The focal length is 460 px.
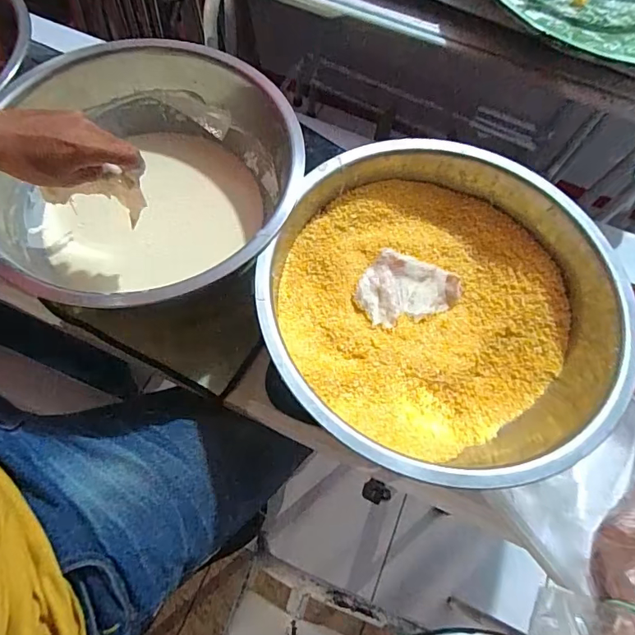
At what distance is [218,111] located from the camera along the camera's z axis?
1.998 ft

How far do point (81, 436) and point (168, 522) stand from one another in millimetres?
130

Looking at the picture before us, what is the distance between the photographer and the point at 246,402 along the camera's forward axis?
20.51 inches

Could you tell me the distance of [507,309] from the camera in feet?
1.79

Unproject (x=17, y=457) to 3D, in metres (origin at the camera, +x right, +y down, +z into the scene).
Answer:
(-0.272, 0.125, 0.413)

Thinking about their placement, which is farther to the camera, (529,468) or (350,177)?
(350,177)

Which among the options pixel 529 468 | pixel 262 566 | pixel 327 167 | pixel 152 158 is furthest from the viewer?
pixel 152 158

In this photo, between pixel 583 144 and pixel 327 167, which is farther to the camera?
pixel 583 144

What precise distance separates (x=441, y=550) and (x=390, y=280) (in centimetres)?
67.4

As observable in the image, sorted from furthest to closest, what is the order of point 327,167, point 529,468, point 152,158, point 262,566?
1. point 152,158
2. point 262,566
3. point 327,167
4. point 529,468

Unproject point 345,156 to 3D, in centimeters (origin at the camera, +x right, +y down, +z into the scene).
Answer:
(3.0, -18.3, 51.0)

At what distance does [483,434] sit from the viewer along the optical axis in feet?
1.68

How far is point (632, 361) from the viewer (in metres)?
0.45

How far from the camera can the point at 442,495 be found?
37.89 inches

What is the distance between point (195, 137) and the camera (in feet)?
2.10

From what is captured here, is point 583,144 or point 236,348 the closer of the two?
point 236,348

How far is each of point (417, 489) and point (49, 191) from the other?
0.84 m

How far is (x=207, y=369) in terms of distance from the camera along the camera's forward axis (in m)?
0.53

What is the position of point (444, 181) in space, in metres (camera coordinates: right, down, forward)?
(0.152, -0.166, 0.555)

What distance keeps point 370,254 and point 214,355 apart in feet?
0.71

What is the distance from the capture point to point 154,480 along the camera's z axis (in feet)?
1.52

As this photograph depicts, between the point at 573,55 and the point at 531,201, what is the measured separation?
17.8 cm

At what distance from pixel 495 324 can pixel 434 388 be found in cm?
11.1
